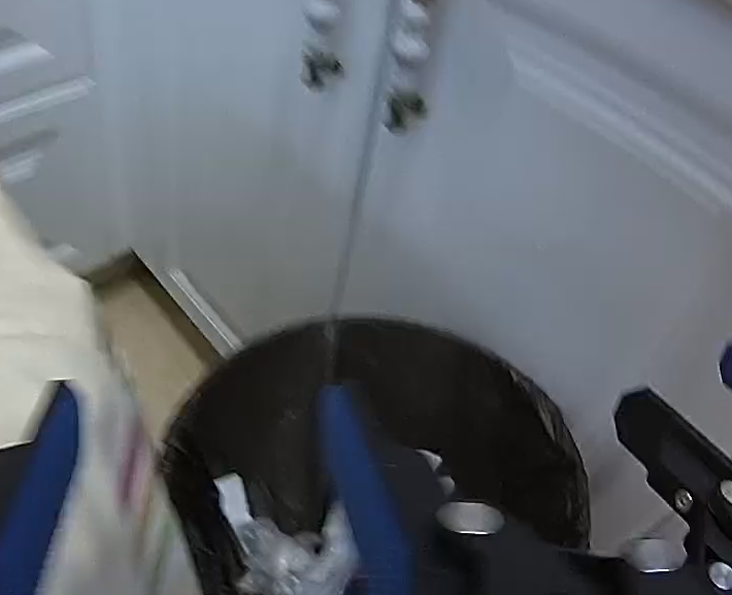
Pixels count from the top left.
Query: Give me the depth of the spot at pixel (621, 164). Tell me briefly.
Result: 33.1 cm or so.
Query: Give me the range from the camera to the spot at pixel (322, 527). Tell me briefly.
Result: It's about 44.0 cm away.
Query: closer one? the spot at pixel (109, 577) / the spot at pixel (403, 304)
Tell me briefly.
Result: Closer: the spot at pixel (109, 577)
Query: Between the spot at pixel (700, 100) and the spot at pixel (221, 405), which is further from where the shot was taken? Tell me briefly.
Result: The spot at pixel (221, 405) is the more distant one.
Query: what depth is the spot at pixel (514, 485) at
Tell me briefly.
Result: About 44.5 cm.
